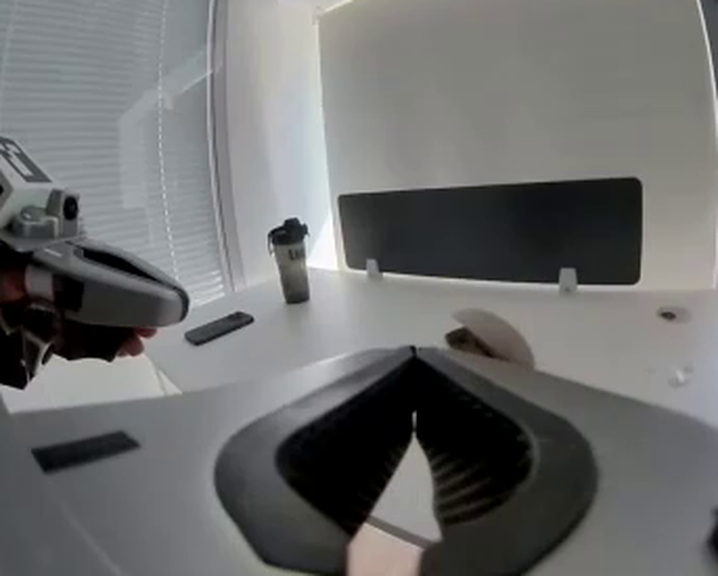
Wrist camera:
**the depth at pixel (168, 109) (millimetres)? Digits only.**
755

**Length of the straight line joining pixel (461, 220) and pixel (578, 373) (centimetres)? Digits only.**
43.7

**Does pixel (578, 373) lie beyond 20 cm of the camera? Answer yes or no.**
yes

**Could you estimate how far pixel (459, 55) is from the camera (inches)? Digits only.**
28.5

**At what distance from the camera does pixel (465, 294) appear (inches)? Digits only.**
29.0

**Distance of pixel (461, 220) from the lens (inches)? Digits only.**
28.2

